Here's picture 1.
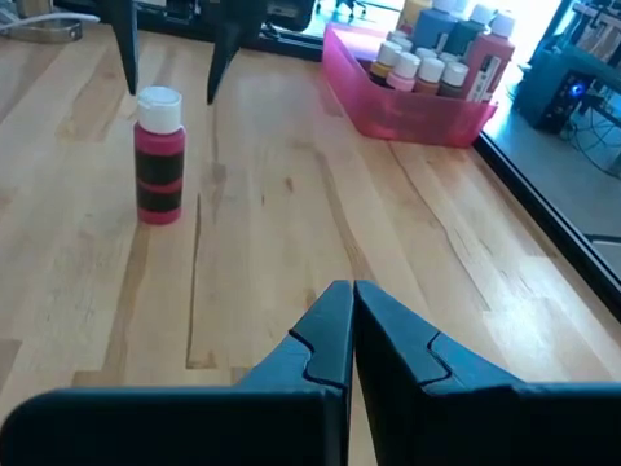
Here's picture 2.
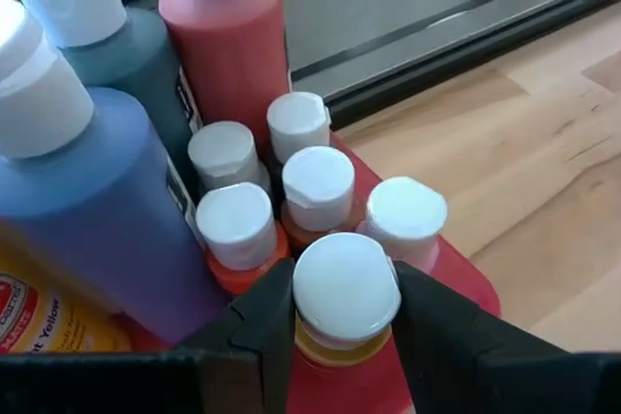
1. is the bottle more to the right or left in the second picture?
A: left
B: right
A: left
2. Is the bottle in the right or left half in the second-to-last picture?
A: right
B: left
B: left
